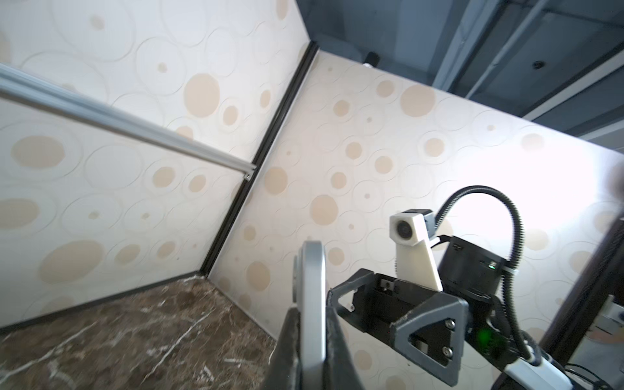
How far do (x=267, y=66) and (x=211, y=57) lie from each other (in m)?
0.208

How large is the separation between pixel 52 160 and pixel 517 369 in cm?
76.0

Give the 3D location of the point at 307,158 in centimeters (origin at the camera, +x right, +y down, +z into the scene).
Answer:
(-0.6, -12.6, 81.9)

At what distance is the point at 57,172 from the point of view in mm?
394

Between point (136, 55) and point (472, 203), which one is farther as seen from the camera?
point (472, 203)

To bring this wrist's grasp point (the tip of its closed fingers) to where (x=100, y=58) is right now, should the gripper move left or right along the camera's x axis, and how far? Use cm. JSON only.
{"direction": "left", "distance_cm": 35.4}

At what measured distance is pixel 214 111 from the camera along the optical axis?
0.610m

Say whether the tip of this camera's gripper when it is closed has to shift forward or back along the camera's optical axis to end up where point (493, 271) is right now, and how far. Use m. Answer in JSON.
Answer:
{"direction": "forward", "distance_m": 0.169}

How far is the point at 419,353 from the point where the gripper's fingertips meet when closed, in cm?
13.8

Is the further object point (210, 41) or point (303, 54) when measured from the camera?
point (303, 54)

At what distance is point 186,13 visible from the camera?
1.460 ft

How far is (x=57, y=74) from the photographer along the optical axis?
13.31 inches

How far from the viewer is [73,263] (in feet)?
1.591

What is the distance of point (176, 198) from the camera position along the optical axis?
2.098 feet

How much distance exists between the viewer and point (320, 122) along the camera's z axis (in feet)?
2.677

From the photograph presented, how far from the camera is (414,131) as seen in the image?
707mm

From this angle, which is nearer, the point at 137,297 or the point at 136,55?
the point at 136,55

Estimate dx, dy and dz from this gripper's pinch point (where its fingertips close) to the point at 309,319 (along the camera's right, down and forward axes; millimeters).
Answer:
(1, -14, -25)

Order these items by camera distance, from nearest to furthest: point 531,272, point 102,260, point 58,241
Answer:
point 58,241 → point 102,260 → point 531,272

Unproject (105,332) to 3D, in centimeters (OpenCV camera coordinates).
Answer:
(-45.0, 28.3, 48.1)

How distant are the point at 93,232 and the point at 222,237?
16.53 inches

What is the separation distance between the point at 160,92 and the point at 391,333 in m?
0.579

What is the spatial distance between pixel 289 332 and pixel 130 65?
0.539 m

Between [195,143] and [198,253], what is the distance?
438mm

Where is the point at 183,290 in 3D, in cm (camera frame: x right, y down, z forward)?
(-41.0, 28.9, 71.1)

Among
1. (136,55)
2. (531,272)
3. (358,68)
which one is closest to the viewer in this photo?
(136,55)

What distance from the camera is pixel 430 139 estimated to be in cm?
69.0
